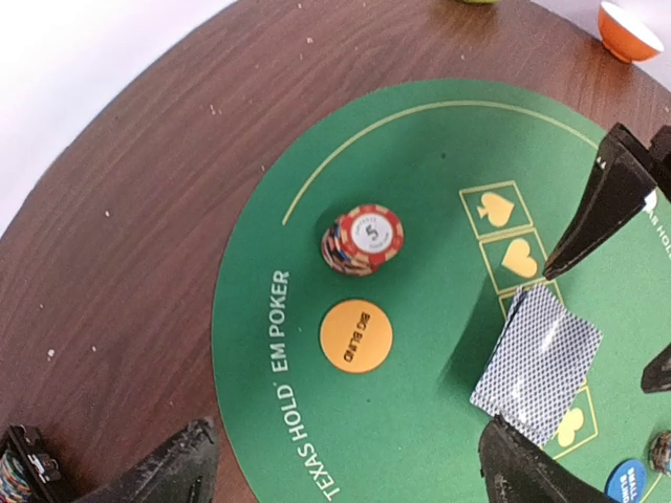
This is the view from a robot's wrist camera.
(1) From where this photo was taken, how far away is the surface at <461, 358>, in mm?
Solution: 231 millimetres
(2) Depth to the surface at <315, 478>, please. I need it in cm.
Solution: 20.5 centimetres
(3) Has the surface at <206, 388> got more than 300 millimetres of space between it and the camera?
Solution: no
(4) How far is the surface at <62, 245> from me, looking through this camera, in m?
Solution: 0.263 metres
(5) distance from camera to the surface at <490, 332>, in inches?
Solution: 9.3 inches
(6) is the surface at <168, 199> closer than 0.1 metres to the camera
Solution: no
